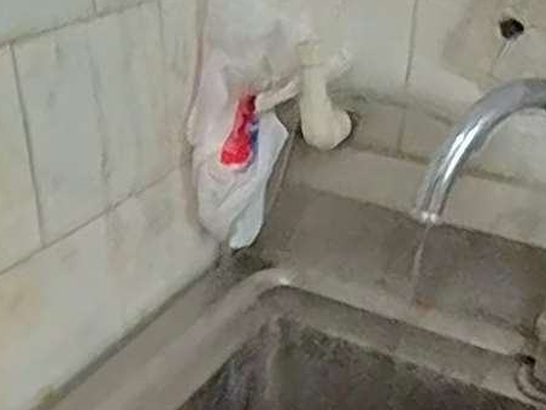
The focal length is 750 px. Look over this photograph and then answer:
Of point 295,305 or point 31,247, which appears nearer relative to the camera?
point 31,247

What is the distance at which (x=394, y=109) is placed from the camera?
668 millimetres

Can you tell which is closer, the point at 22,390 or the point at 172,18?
the point at 22,390

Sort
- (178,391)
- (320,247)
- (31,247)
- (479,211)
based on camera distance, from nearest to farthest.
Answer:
(31,247), (178,391), (479,211), (320,247)

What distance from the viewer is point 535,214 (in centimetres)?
64.6

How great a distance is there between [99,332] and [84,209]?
11.1 cm

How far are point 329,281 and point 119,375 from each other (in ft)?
0.728

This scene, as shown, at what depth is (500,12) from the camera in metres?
0.596

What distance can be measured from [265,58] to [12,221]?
0.821 ft

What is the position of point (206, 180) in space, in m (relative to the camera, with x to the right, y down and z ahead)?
(-0.057, -0.021, 0.644)

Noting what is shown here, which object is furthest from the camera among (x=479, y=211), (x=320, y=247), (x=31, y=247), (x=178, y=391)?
(x=320, y=247)

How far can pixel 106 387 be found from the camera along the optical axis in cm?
57.3

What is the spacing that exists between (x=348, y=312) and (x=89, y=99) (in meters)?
0.316

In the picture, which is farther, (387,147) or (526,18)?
(387,147)

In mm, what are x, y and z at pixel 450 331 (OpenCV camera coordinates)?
(155, 111, 657)

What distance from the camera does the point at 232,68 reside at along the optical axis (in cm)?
60.7

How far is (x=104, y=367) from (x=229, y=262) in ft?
0.573

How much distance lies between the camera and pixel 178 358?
1.993ft

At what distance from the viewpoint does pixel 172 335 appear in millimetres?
631

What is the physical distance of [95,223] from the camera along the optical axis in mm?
563

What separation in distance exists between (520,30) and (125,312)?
39.1 centimetres

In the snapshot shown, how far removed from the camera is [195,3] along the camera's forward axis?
1.996 ft

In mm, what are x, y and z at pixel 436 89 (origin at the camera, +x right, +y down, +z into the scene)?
(139, -98, 641)
